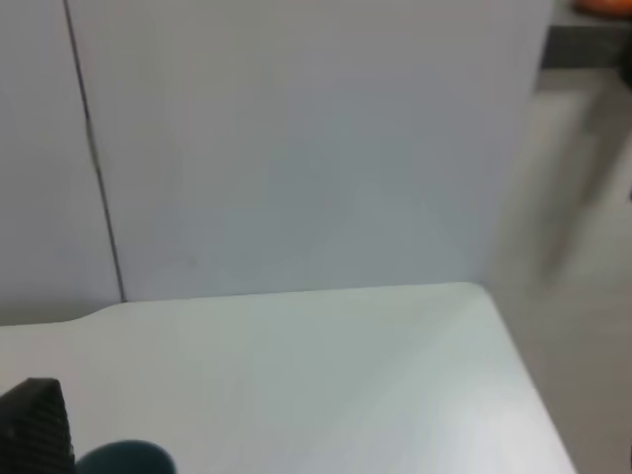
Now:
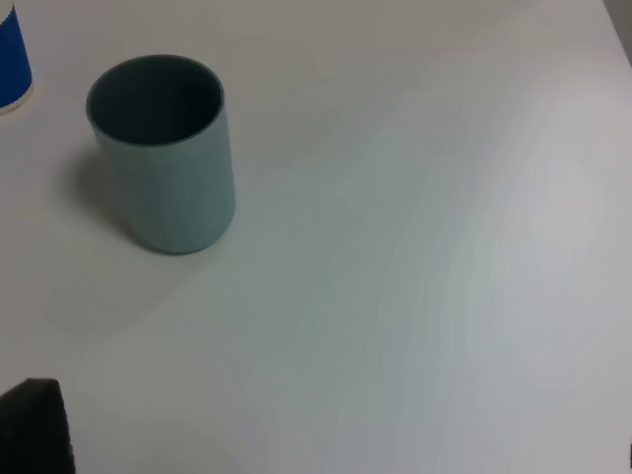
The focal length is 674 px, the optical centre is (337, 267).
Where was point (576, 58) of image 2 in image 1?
[517, 379]
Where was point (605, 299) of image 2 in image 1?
out of view
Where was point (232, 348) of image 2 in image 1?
out of view
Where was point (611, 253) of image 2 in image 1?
out of view
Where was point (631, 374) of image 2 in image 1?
out of view
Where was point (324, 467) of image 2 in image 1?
out of view
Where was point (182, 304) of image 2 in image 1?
out of view
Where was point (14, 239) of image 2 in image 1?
out of view
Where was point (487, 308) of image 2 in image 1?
out of view
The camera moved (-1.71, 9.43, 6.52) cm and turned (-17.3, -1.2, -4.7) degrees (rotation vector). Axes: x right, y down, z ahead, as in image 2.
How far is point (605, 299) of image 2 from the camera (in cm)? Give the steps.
Match in image 1: out of view, so can't triangulate
Depth ~ 39.7 cm
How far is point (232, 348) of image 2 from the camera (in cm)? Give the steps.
Match in image 1: out of view, so can't triangulate
Depth ~ 36.8 cm
